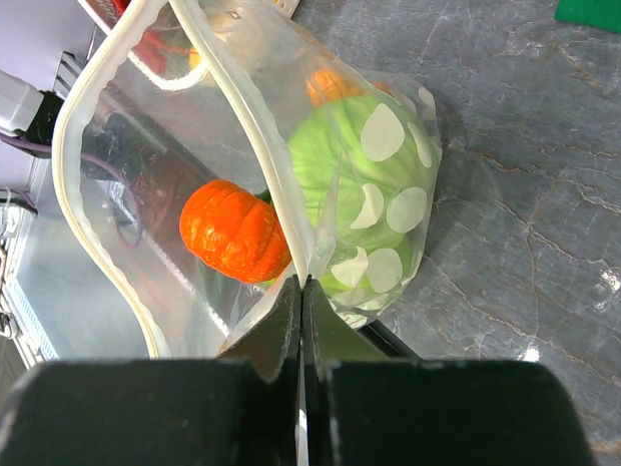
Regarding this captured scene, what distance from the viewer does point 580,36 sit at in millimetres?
270

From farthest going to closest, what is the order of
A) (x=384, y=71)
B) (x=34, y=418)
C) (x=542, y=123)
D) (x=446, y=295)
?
(x=384, y=71) > (x=446, y=295) > (x=542, y=123) > (x=34, y=418)

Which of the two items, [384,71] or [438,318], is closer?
[438,318]

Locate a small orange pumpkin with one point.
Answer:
[232,231]

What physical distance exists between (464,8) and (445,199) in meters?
0.154

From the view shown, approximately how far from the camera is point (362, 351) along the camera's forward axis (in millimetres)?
81

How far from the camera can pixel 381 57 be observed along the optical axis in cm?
35.3

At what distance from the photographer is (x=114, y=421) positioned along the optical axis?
31 mm

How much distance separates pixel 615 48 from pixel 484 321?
209 millimetres

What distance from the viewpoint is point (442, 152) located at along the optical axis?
0.323 metres

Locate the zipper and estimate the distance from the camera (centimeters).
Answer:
(254,130), 12.8 centimeters

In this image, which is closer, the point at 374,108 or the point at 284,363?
the point at 284,363

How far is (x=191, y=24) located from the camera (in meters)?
0.129

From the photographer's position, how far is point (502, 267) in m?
0.300

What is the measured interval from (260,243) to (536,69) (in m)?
0.237

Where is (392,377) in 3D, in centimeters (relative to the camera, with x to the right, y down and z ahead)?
(0.7, 1.2, 3.3)

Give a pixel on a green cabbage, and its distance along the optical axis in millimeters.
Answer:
(336, 176), 209 millimeters

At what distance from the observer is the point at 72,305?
68.1cm

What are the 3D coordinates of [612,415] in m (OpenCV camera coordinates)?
(0.204, 0.123, 0.263)

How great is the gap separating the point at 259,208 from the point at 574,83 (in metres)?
0.236
